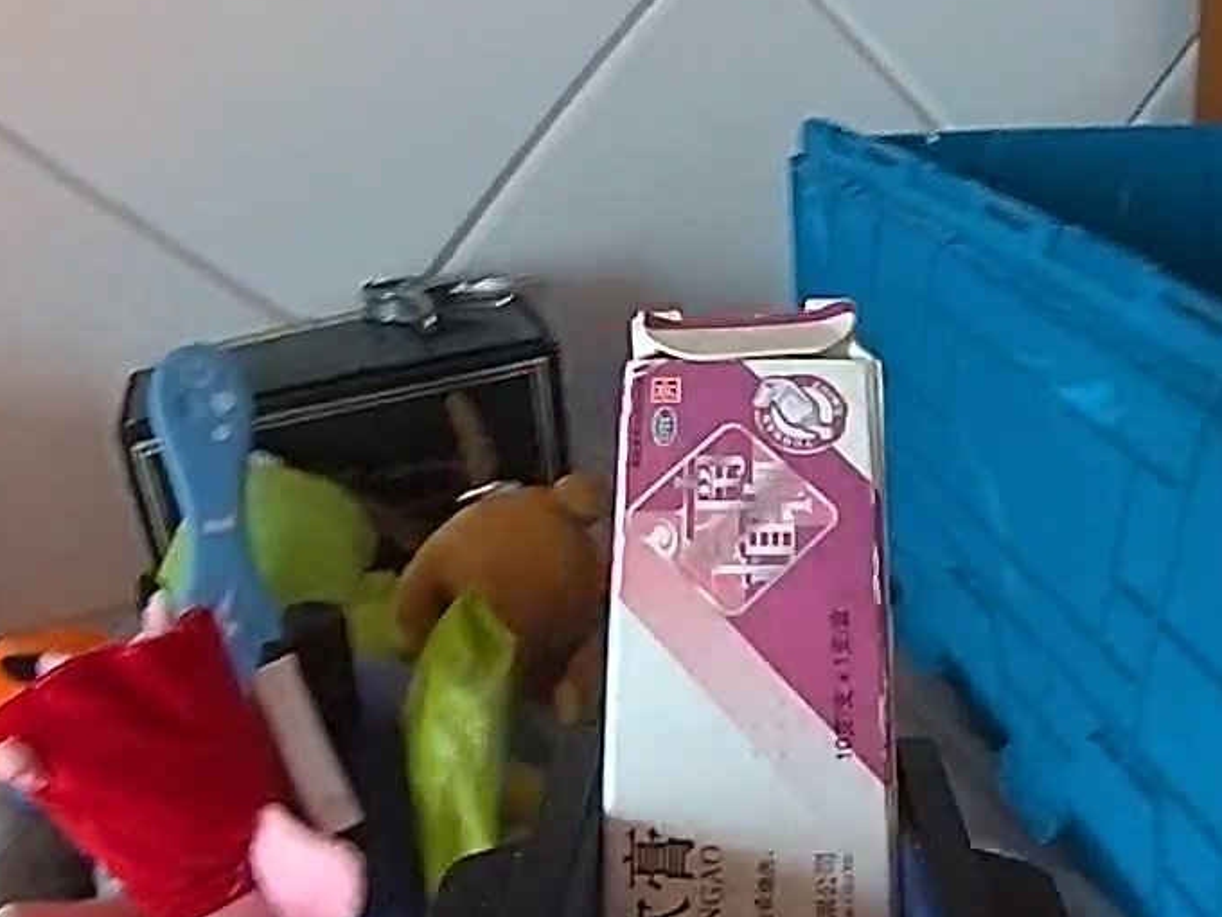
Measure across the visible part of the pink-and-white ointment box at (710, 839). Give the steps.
Real size ≈ 2.6 cm
Edge pixels: (607, 842), (896, 836)
Size in pixels = sqrt((896 - 607)^2 + (842 - 836)^2) = 289 px
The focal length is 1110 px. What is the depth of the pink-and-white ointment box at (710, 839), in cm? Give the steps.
Depth = focal length * real size / size in pixels = 1110 * 2.6 / 289 = 10.0 cm
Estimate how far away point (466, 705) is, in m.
0.40
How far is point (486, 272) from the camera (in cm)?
74.6
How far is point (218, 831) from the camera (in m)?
0.34
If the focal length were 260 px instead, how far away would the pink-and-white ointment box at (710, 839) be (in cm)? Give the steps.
Depth = focal length * real size / size in pixels = 260 * 2.6 / 289 = 2.3 cm
